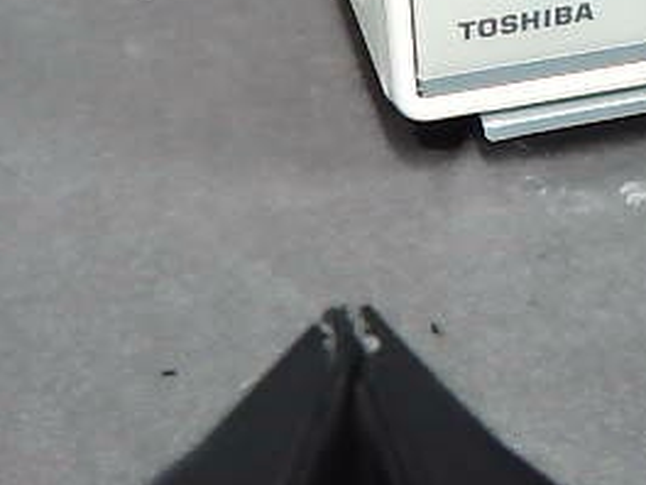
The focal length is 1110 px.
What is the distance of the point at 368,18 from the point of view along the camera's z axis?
0.352m

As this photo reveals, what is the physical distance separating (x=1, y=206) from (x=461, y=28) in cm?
16.6

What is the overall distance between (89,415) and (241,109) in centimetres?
14.7

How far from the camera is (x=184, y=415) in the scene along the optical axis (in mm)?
293

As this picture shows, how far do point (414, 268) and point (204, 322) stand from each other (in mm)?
63

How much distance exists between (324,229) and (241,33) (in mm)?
140

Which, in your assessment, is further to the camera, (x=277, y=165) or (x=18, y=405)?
(x=277, y=165)

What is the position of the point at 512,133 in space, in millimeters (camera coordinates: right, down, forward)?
(60, -34, 349)

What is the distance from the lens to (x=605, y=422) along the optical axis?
0.905 feet

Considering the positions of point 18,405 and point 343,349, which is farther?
point 18,405

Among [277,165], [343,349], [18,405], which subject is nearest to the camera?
[343,349]

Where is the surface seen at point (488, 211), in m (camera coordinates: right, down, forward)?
(0.051, -0.009, 0.344)

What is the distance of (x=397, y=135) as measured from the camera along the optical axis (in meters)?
0.381

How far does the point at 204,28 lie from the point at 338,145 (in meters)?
0.112

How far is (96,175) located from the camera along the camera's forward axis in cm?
38.5

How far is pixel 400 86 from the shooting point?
1.095ft

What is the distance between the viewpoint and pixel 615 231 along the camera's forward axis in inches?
13.00

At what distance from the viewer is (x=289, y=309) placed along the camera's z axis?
319 millimetres

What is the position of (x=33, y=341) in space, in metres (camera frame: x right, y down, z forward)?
(-0.082, 0.028, 0.322)

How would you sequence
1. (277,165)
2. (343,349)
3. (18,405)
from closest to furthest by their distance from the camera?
(343,349), (18,405), (277,165)

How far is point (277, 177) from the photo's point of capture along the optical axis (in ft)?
1.217

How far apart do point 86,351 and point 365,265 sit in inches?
3.26
